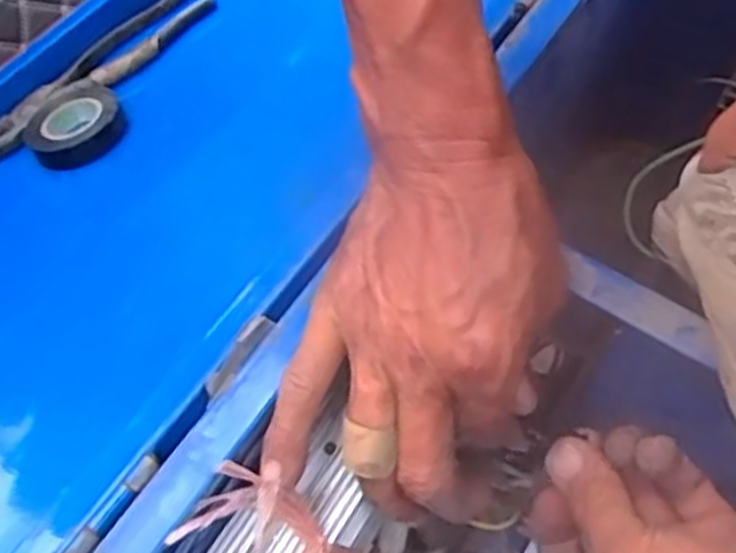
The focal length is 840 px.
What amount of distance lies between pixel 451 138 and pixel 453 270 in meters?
0.050

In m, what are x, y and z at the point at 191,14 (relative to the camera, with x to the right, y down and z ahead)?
(-0.127, -0.191, 0.586)

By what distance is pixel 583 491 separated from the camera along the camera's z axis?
1.171 feet

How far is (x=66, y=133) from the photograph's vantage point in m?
0.519

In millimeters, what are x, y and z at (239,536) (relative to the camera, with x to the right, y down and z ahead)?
(-51, 101, 363)

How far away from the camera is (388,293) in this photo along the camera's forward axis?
0.332 m

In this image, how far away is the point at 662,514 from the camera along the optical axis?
1.217ft

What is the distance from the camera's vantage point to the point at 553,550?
0.393 m

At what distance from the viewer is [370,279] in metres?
0.336

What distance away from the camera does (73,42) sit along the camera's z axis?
56.0 centimetres

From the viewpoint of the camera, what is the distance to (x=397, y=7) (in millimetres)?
300

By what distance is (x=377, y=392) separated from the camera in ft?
1.106

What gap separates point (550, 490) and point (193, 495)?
0.152 metres

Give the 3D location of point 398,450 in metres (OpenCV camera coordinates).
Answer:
(0.013, 0.065, 0.341)
